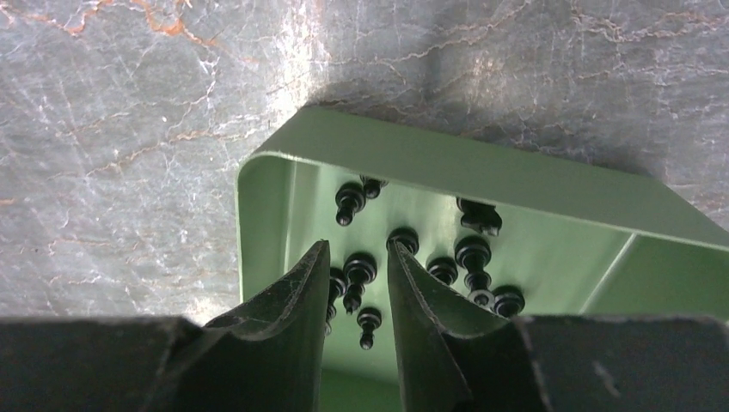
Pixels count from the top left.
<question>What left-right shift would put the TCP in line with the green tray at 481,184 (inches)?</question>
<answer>right: 1.7 inches</answer>
